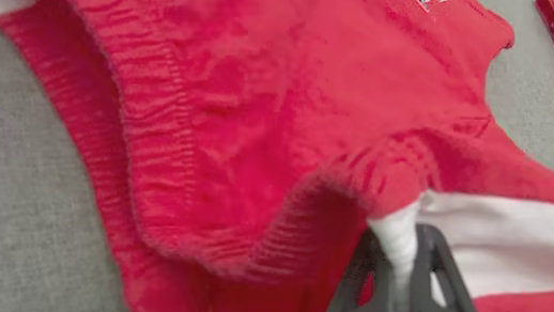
From this vantage point, how far off is the point at [136, 113]?
=> about 15.6cm
Of the two, the point at [186, 114] and the point at [466, 98], which is closest to the camera?
=> the point at [186, 114]
Please tell me the depth of the point at [200, 152] as seen from the camera.
=> about 16.6cm
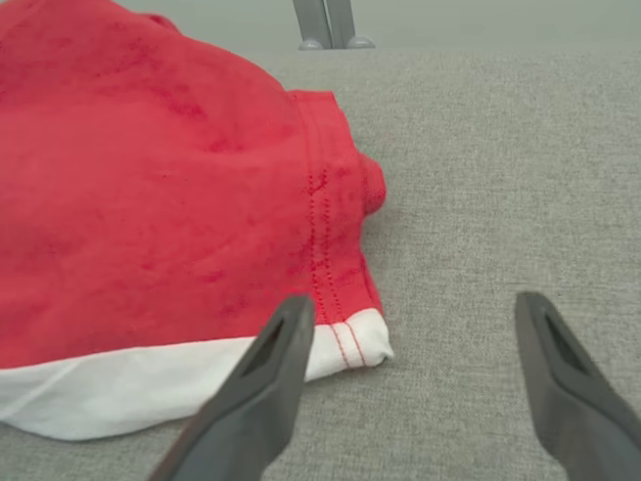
From this vantage point, how far off is the point at [456, 386]?
=> about 15.3cm
Of the two, the point at [485, 452] and the point at [91, 208], which is closest to the camera?
=> the point at [485, 452]
Please tell me the depth of the point at [490, 461] as seen from the camera.
=> about 13.5cm
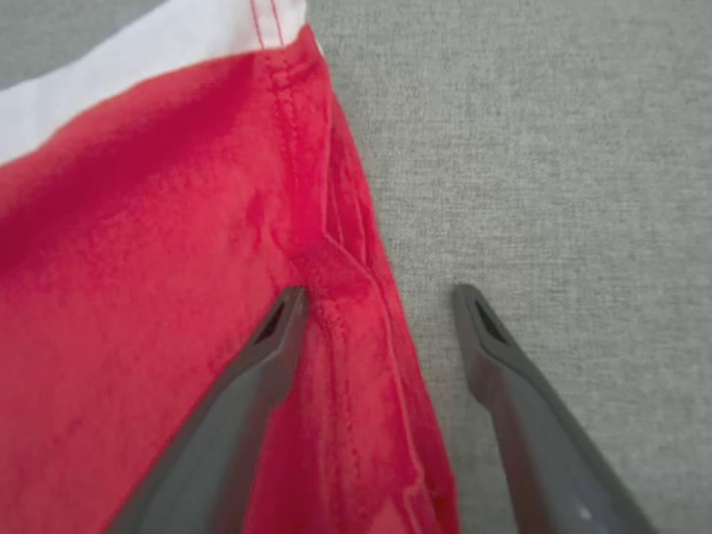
From this vantage point, how far off is the point at [515, 241]?
=> about 9.5cm
Of the two, the point at [542, 391] and the point at [384, 255], which is closest to the camera?
=> the point at [542, 391]
Please tell me the depth of the point at [563, 189] as seen from the camera.
=> about 9.8cm
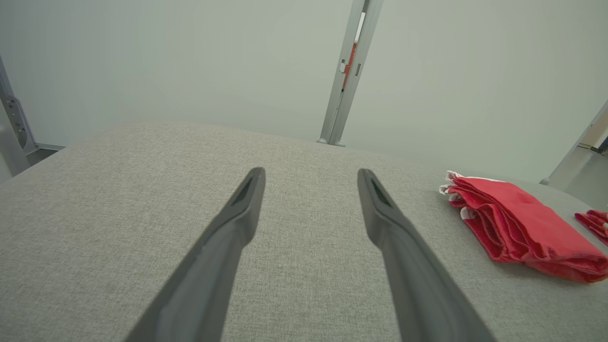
From this vantage point, how far off is the point at [90, 151]?
=> about 31.3cm
Of the two, the point at [245, 134] and the point at [273, 72], which is closest to the camera?
=> the point at [245, 134]
Please tell me the depth of the point at [522, 98] as seen from the camera.
=> about 75.8cm
